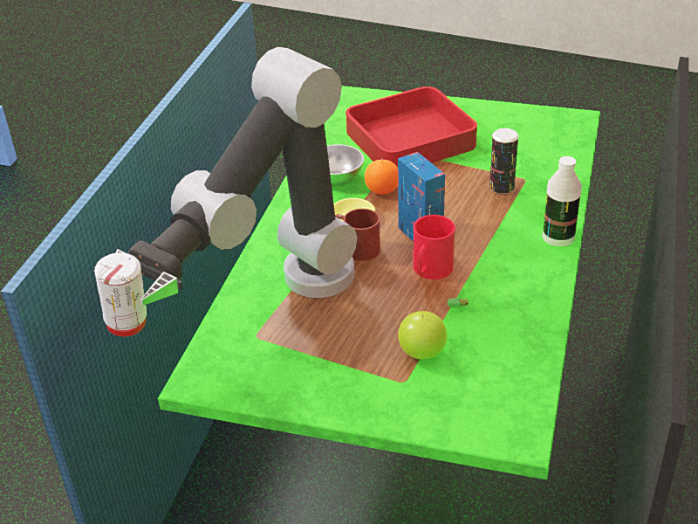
Which of these two is further from the camera: the jar at [121, 293], the bin at [411, 126]?
=> bin
How much is the distance from the box at [418, 191] to the bin at [411, 126]? Answer in centimeters. Just the number.
=> 48
depth of the surface at [355, 245]
Answer in centimeters. Just the number.
=> 184
Which one is more in the foreground, the surface at [274, 221] or the surface at [12, 394]?
=> surface at [274, 221]
Looking at this photo, what's the depth of the box at [418, 191]? Answer in centimeters. Just the number.
=> 188
what is distance between the mug at [434, 246] and the jar at [121, 293]
Answer in centimeters. Just the number.
=> 60
Can you tell me whether the surface at [470, 175] or the mug at [434, 246] is closer to the camera?
=> mug at [434, 246]
